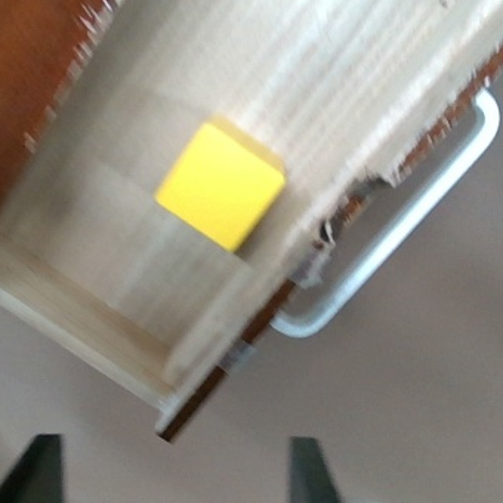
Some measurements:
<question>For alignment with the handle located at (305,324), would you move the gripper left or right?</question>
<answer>right</answer>
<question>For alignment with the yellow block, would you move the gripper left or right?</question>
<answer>right</answer>
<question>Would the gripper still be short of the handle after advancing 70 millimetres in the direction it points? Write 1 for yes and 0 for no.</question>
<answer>1</answer>
